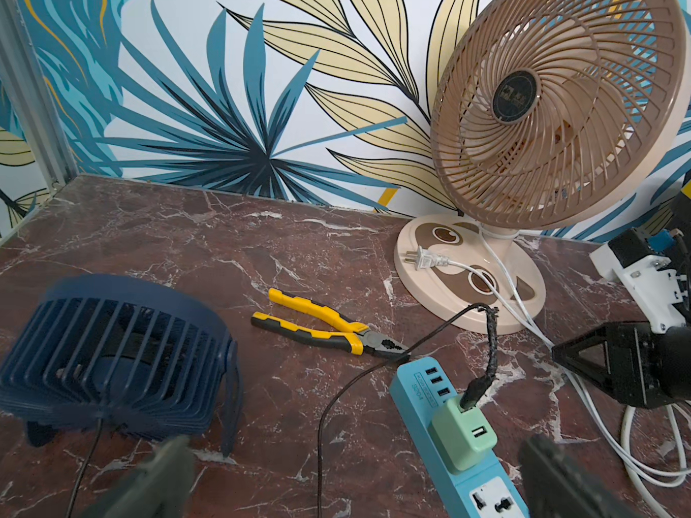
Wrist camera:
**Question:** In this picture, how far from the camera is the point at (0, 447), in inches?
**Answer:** 10.7 in

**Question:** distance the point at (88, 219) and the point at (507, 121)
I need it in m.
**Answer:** 0.524 m

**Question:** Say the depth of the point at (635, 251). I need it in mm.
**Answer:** 313 mm

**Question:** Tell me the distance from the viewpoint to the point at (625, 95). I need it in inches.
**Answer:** 10.5 in

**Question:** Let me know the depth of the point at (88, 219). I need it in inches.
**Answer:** 18.2 in

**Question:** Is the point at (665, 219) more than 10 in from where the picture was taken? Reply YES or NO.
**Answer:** YES

